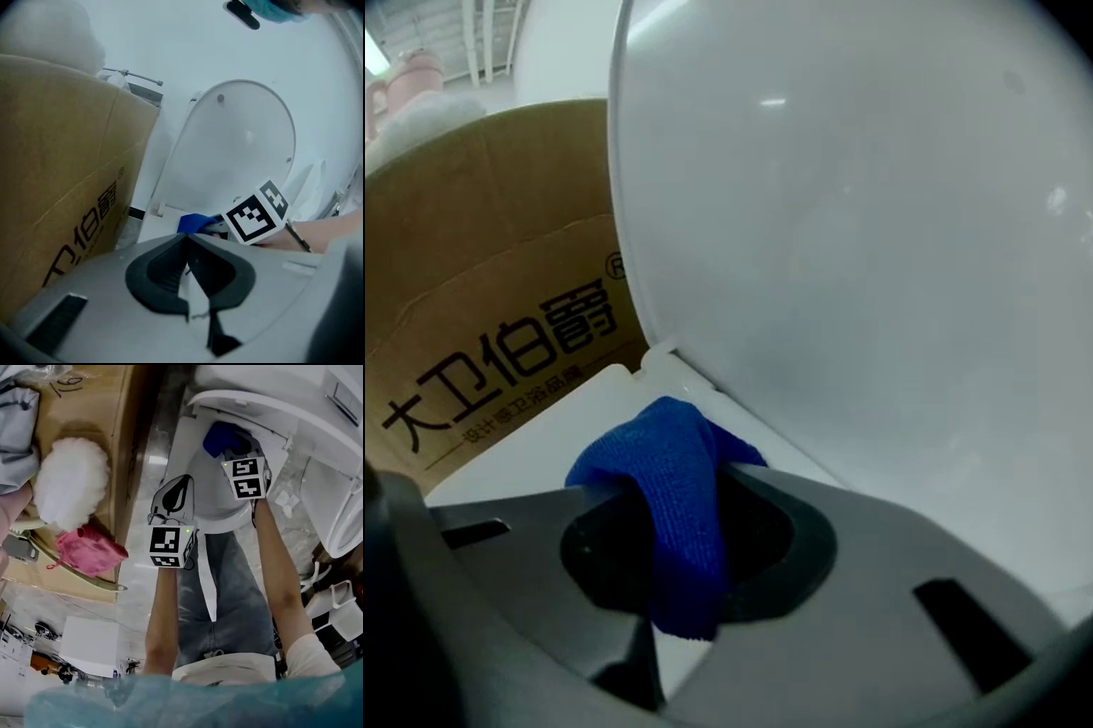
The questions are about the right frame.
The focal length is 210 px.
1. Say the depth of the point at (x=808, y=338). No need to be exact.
Looks like 8 centimeters.
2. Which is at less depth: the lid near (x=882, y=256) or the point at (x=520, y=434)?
The lid near (x=882, y=256) is closer.
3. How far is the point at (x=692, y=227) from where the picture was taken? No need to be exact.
Its depth is about 9 centimeters.
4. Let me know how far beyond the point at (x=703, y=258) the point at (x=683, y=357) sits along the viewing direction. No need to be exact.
7 centimeters, approximately.
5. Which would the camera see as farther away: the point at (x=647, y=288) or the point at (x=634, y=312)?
the point at (x=634, y=312)
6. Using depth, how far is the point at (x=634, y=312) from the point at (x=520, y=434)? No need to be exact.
It's about 21 centimeters.
